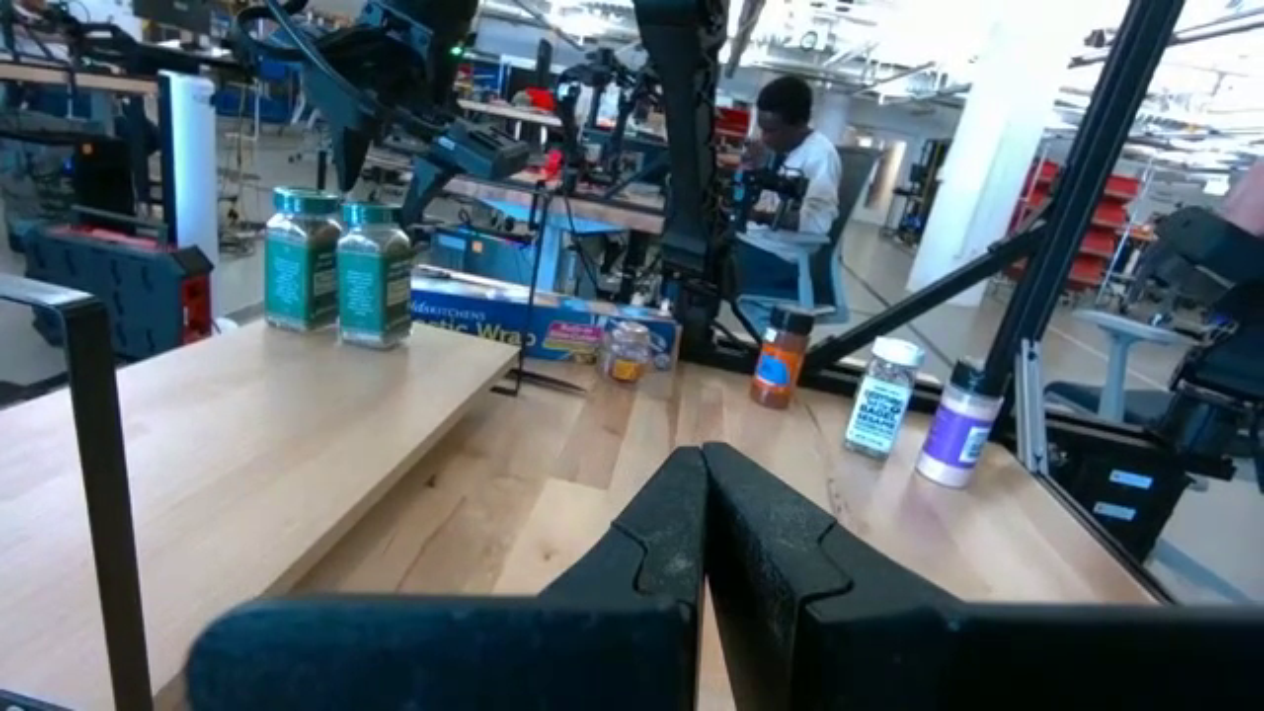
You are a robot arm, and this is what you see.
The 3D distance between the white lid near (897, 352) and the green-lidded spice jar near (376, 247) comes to 0.45 metres.
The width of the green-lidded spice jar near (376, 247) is 0.05 metres.
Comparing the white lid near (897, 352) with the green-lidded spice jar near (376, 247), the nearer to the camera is the green-lidded spice jar.
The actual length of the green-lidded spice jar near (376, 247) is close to 0.11 metres.
